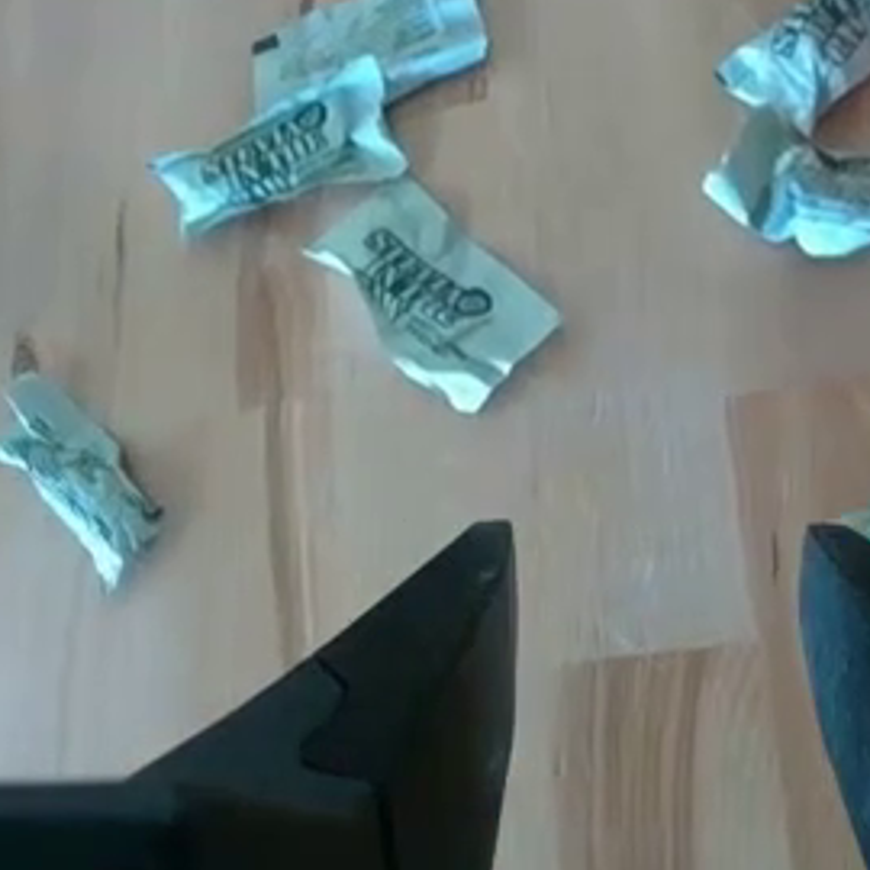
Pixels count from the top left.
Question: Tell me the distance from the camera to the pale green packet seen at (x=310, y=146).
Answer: approximately 0.243 m

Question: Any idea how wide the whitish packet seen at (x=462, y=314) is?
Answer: approximately 0.029 m

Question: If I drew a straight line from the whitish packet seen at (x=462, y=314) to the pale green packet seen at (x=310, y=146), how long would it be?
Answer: approximately 0.057 m

